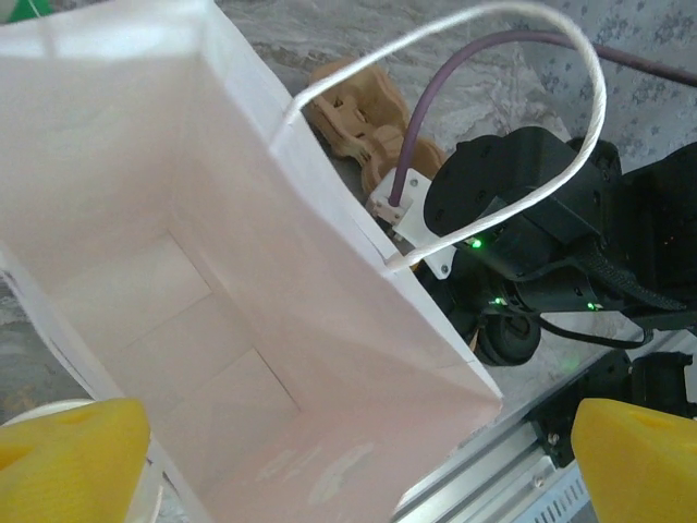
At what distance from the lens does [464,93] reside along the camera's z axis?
0.63 metres

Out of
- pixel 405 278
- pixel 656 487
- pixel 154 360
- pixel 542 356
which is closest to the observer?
pixel 656 487

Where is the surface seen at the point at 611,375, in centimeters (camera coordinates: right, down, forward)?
(32.7, 14.4, 53.8)

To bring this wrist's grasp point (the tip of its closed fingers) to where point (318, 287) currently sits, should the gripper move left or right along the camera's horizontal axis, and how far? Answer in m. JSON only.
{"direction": "left", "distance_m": 0.020}

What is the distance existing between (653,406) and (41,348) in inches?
22.09

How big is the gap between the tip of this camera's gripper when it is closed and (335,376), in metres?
0.20

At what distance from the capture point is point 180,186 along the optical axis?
30.7 centimetres

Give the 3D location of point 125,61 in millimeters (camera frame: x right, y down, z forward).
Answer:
(-95, -83, 176)

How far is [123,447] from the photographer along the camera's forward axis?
0.09m

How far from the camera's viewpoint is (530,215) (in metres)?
0.20

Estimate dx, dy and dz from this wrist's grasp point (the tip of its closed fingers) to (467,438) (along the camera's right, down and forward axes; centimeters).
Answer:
(4.2, 3.2, 6.9)

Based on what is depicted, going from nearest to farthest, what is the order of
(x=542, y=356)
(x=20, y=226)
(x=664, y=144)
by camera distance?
(x=20, y=226) < (x=542, y=356) < (x=664, y=144)

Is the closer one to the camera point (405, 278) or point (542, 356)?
point (405, 278)

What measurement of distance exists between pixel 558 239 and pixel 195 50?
18.9cm

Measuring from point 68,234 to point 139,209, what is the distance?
0.168ft

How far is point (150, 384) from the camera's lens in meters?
0.35

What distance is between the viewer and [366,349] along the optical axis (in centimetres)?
23.1

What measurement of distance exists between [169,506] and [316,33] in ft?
1.78

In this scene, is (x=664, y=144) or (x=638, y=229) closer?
(x=638, y=229)

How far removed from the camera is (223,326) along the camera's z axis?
391 millimetres

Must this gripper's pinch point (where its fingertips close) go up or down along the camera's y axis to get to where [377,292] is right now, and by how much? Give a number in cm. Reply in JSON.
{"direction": "up", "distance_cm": 2.2}

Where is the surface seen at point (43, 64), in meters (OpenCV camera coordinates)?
(-0.113, -0.072, 0.153)

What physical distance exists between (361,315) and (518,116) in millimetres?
579

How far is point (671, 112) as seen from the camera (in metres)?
0.64

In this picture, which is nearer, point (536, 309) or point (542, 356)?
point (536, 309)

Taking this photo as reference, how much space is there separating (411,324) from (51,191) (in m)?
0.20

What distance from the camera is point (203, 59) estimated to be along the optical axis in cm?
19.3
